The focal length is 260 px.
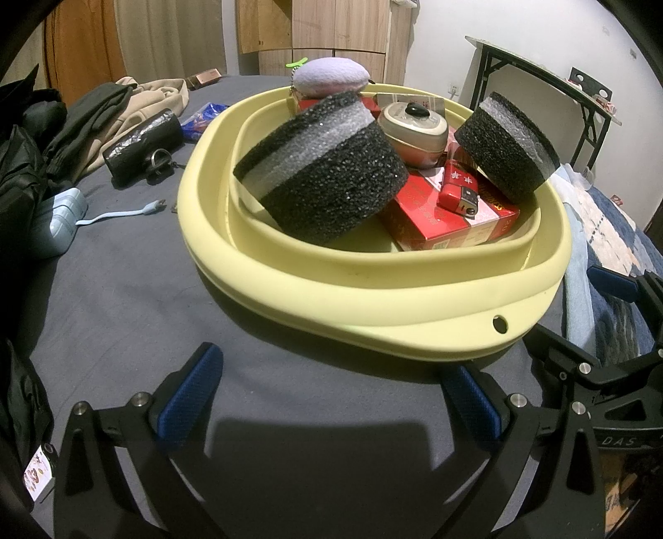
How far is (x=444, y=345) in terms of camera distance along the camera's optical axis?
7.6cm

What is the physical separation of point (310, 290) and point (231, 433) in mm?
69

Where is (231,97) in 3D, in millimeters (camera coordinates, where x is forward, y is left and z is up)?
(285, 150, 268)

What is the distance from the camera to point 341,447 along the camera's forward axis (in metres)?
0.085

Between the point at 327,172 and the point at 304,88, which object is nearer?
the point at 327,172

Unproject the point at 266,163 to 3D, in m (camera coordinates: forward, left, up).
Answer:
(0.082, 0.024, 0.041)

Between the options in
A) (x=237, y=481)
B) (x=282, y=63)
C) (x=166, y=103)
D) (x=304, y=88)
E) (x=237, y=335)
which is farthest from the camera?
(x=282, y=63)

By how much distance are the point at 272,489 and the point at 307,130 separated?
0.436ft

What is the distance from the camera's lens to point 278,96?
19.7cm

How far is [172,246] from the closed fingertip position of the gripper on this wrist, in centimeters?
11.4

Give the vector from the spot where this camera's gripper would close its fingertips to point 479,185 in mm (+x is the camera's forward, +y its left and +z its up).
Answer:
(2, -91, 93)

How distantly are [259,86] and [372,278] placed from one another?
1.326 feet

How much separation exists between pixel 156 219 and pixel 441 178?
7.59 inches

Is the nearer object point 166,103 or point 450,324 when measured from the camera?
point 450,324

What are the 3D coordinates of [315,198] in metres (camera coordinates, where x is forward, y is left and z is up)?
(0.089, 0.006, 0.029)

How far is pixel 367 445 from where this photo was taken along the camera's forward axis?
8.6 centimetres

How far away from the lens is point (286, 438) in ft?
0.281

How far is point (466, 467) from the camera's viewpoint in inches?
3.07

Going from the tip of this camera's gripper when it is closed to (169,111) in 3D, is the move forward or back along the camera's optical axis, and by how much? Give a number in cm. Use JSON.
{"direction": "forward", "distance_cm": 5.0}

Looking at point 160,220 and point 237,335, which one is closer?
point 237,335

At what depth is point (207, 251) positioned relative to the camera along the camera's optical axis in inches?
3.38

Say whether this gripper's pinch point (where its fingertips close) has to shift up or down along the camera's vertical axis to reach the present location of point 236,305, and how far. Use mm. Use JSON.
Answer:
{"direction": "up", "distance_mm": 22}

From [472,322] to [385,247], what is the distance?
0.219ft

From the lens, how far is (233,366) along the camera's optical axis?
0.331ft

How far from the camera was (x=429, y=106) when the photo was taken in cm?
14.7

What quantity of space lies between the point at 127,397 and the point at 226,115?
0.206 metres

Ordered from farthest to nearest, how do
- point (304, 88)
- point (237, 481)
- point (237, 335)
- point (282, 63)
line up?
point (282, 63) → point (304, 88) → point (237, 335) → point (237, 481)
